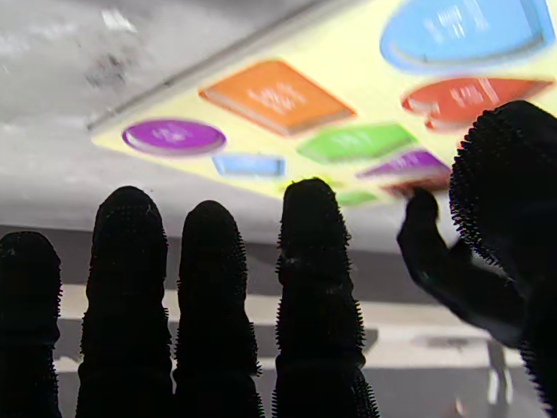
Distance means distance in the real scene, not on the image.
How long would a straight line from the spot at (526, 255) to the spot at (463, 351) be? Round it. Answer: The Euclidean distance from the spot at (526, 255) to the spot at (463, 351) measures 80 cm.
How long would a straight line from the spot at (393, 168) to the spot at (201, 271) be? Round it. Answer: The Euclidean distance from the spot at (393, 168) to the spot at (201, 271) measures 18 cm.
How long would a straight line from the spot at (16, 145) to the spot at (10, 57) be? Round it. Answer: The Euclidean distance from the spot at (16, 145) to the spot at (10, 57) measures 9 cm.
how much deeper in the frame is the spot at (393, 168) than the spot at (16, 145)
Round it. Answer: Seen from the camera, the spot at (393, 168) lies further off than the spot at (16, 145) by about 6 cm.
